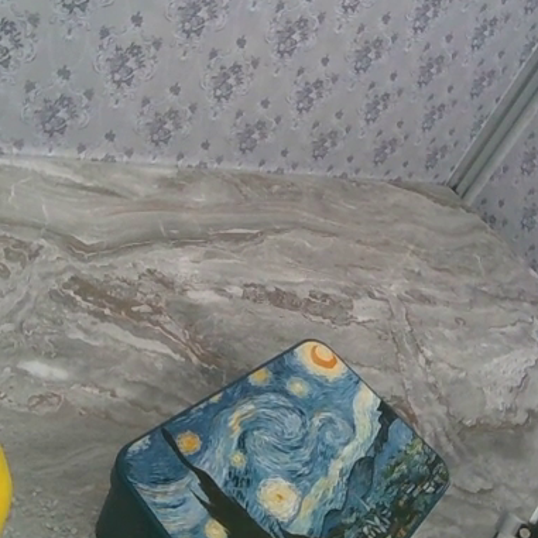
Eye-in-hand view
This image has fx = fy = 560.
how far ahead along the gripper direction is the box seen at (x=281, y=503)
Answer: about 133 millimeters
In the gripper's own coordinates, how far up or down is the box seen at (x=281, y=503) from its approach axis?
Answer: down: 166 millimeters
